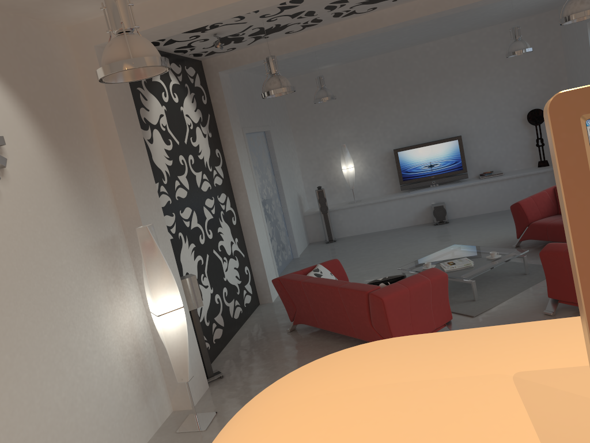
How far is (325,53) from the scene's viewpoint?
866cm

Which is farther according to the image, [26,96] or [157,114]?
[157,114]

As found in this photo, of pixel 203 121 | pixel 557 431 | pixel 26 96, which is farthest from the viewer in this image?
pixel 203 121

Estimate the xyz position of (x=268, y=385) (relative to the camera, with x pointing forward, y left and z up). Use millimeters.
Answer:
(4855, 255, -1558)

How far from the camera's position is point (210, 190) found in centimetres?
646

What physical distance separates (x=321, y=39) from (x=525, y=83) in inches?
213

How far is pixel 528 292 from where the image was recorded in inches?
224

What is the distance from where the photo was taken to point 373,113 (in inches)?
422

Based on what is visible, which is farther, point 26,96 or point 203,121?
point 203,121

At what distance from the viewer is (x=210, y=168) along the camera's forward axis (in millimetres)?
6575

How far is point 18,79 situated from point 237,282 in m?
3.82

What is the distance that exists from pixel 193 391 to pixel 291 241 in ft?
17.2

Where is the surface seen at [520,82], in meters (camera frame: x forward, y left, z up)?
(9.97, -4.40, 2.70)

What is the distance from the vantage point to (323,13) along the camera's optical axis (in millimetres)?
5767

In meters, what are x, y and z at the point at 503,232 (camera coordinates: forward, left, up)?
(8.36, -3.41, -0.18)

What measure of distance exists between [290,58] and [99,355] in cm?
597

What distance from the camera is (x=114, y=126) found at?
4320mm

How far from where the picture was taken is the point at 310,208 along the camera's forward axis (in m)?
11.4

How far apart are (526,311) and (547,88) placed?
635 centimetres

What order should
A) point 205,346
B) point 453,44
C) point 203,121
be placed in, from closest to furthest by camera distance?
point 205,346 < point 203,121 < point 453,44

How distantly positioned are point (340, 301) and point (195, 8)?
2.91 metres

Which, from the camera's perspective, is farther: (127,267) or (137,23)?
(127,267)

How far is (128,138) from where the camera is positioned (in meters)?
4.48
